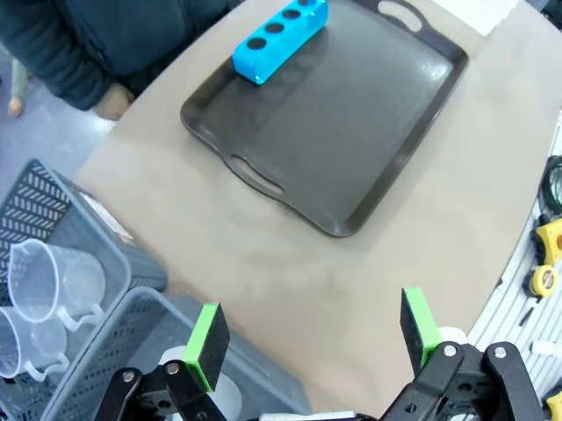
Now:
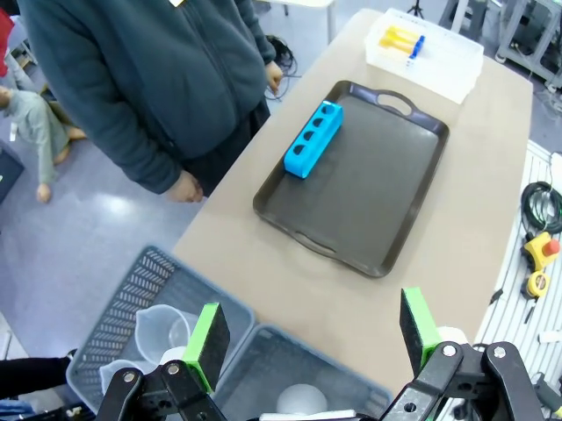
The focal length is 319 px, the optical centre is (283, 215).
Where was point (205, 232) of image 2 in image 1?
[122, 147]
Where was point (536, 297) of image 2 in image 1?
[539, 297]
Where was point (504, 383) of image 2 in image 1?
on the gripper
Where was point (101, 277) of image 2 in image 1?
hidden
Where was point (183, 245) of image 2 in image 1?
[91, 164]
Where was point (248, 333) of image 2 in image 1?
[122, 298]
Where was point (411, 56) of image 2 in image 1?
out of view
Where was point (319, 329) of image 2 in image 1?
[245, 297]
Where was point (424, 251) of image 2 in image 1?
[412, 210]
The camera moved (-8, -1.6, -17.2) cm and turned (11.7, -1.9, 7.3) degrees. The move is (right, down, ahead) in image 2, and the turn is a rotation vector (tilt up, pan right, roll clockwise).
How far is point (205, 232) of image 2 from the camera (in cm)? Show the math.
In image 1: (122, 147)
Lens distortion: too large to triangulate
Depth ≈ 62.0 cm
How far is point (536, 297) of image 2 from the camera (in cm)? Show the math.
In image 1: (539, 297)
Lens distortion: too large to triangulate
Depth ≈ 59.1 cm
